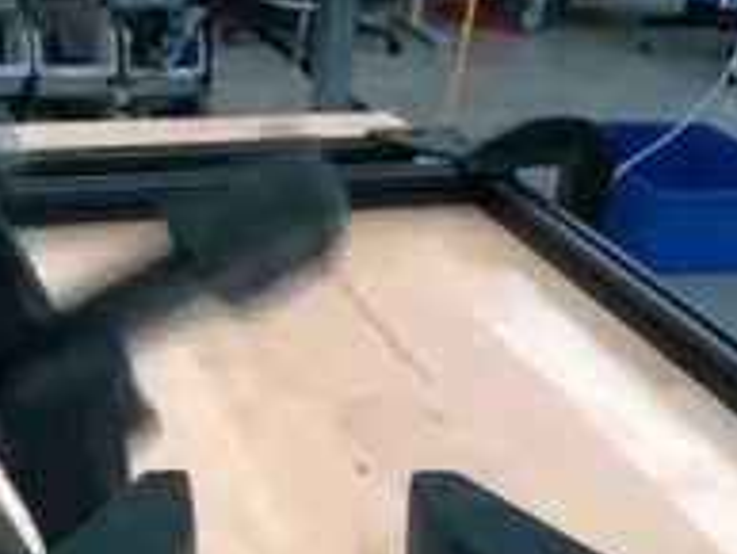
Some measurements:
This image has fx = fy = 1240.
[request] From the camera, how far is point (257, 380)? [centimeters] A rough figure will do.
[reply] approximately 53 centimeters
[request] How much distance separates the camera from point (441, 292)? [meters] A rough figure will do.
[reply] approximately 0.63 meters
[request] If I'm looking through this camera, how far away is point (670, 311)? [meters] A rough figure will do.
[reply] approximately 0.60 meters
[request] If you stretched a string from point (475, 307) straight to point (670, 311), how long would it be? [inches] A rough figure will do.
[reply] approximately 4 inches
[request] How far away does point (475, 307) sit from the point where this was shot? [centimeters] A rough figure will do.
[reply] approximately 62 centimeters
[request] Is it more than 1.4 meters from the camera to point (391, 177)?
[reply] no
